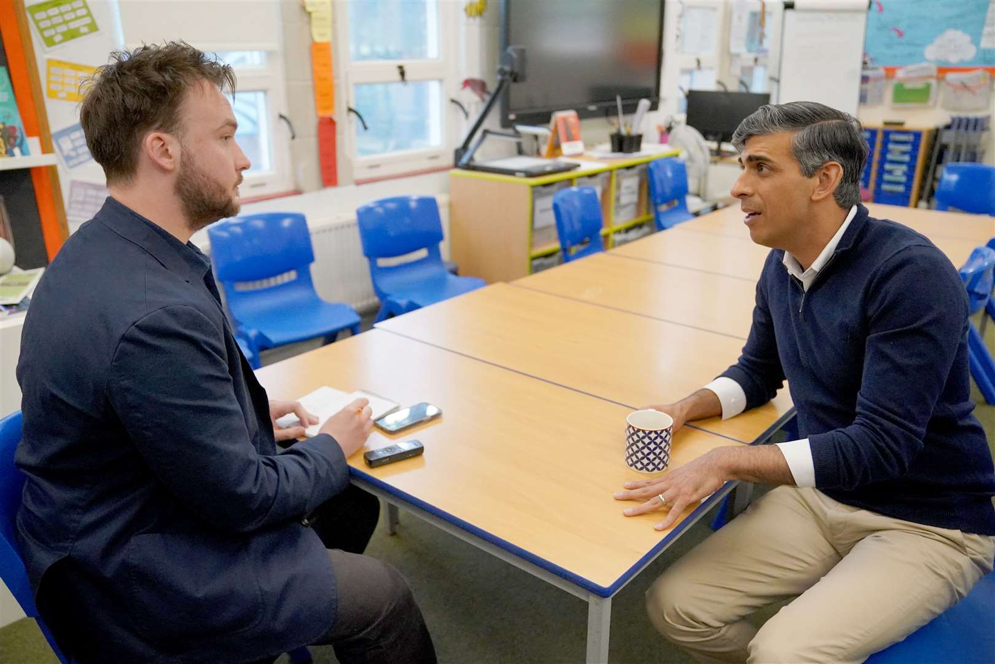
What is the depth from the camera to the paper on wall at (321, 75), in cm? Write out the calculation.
Edges: (321, 42), (326, 117)
True size parallel to the image plane ≈ 36.4 cm
Size in pixels = √((326 − 321)² + (117 − 42)²) = 75 px
Focal length ≈ 780 px
Distance = focal length × true size ÷ size in pixels = 780 × 36.4 ÷ 75 = 378.6 cm
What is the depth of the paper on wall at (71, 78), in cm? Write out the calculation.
Edges: (45, 69), (97, 69)
True size parallel to the image plane ≈ 18.9 cm
Size in pixels = 97 − 45 = 52 px
Distance = focal length × true size ÷ size in pixels = 780 × 18.9 ÷ 52 = 283.5 cm
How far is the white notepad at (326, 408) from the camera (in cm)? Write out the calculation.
Edges: (277, 425), (383, 397)
True size parallel to the image plane ≈ 25.0 cm
Size in pixels = √((383 − 277)² + (425 − 397)²) = 110 px
Distance = focal length × true size ÷ size in pixels = 780 × 25.0 ÷ 110 = 177.3 cm
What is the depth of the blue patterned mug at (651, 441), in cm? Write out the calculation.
Edges: (648, 408), (648, 473)
True size parallel to the image plane ≈ 12.3 cm
Size in pixels = 473 − 408 = 65 px
Distance = focal length × true size ÷ size in pixels = 780 × 12.3 ÷ 65 = 147.6 cm
